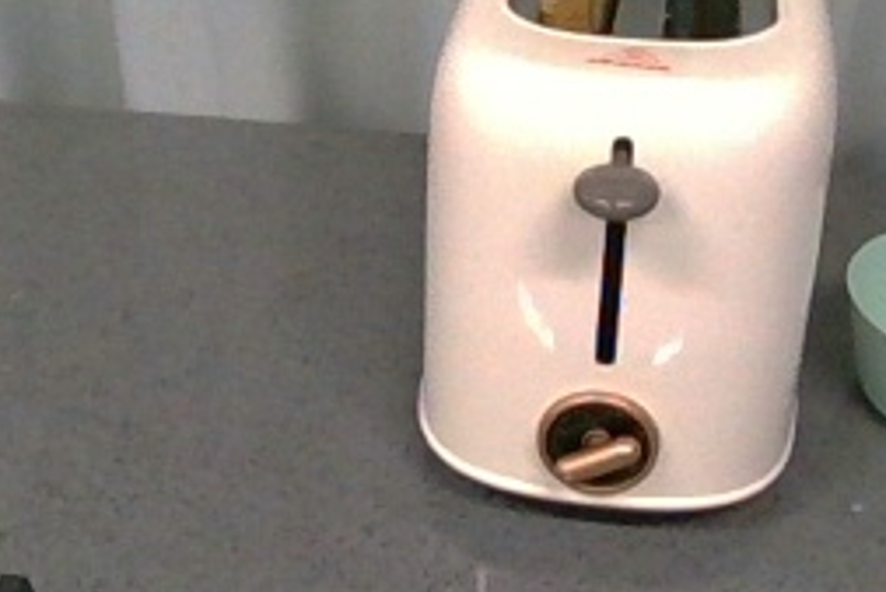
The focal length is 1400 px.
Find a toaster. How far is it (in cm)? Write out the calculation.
Pixel: (628, 180)
Edge pixels: (430, 180), (820, 223)
Apparent span = √((820 - 430)² + (223 - 180)²) = 392 px
Real span ≈ 11.9 cm
Depth = focal length · real span / apparent span = 1400 · 11.9 / 392 = 42.5 cm
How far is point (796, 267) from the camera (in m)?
0.43
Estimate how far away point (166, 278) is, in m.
0.62
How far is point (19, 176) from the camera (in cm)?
71.7
